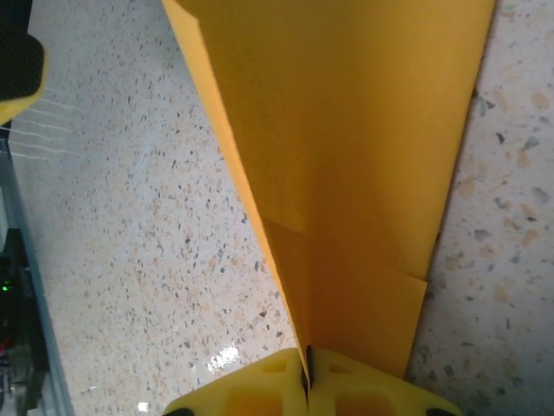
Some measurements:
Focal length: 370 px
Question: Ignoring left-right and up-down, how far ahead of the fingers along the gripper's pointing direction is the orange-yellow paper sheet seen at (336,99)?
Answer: 0.7 in

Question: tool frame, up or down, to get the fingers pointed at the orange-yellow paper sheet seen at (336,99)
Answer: up

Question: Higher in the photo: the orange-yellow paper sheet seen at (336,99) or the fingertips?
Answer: the orange-yellow paper sheet seen at (336,99)

